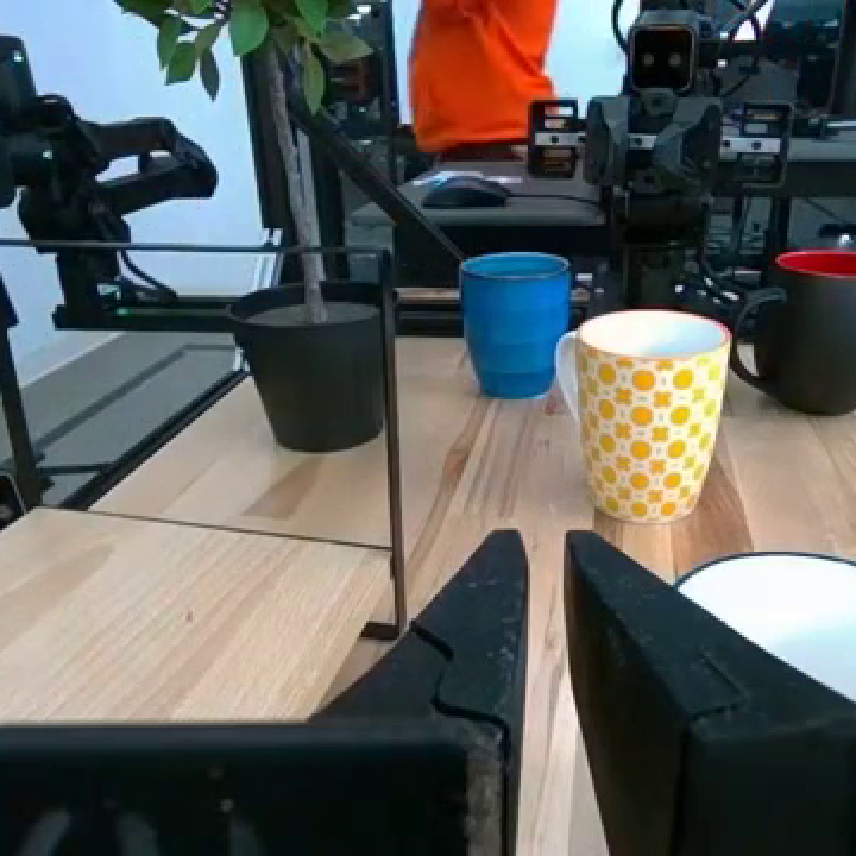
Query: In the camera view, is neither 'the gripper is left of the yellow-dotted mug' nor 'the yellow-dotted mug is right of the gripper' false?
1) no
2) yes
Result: 2)
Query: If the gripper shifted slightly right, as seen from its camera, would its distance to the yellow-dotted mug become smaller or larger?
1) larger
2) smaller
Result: 2)
